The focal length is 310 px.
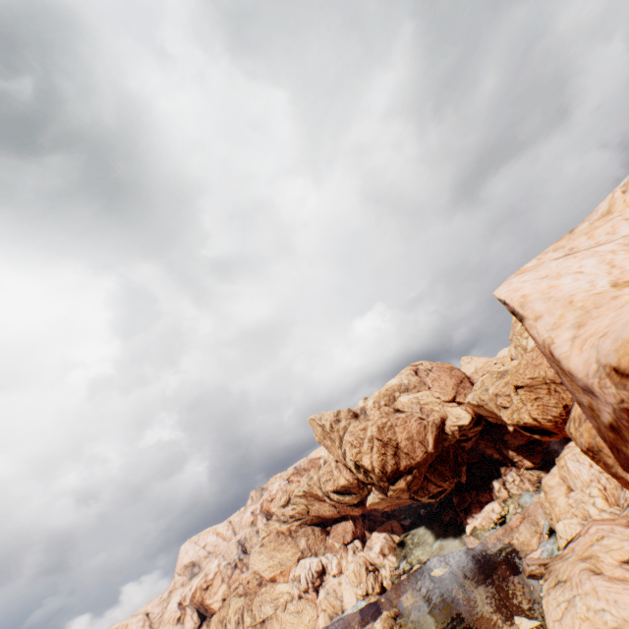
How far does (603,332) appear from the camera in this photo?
7250 millimetres

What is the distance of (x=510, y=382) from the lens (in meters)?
58.7

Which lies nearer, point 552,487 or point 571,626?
point 571,626

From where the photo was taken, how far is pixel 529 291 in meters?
10.3

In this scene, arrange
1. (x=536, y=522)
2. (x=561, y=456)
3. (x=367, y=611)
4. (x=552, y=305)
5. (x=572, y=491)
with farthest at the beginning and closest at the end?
(x=367, y=611) → (x=536, y=522) → (x=561, y=456) → (x=572, y=491) → (x=552, y=305)

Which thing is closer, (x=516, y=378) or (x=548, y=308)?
(x=548, y=308)

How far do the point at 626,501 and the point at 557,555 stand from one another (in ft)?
27.1

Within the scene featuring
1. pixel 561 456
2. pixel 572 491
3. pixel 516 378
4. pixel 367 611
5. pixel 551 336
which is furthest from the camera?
pixel 367 611

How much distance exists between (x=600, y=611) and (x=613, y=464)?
6.35 metres

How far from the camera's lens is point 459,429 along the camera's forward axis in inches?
3113

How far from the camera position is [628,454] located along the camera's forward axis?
7.59 metres

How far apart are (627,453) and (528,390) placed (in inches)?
2314

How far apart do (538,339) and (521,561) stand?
68871 mm

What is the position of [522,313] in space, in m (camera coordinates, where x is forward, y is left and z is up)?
(9.86, -6.52, 0.05)

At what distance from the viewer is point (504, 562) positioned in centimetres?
5759

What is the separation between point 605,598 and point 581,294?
1542 cm

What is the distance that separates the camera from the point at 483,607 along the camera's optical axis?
49.2m

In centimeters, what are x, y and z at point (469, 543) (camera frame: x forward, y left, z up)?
(7281, -3584, -5290)

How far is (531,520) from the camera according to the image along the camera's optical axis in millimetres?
66562

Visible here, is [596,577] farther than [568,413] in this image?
No

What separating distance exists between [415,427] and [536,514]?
97.2 feet

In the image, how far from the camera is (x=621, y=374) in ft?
21.0

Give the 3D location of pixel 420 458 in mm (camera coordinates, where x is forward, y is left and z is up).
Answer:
(72125, -24229, -33020)
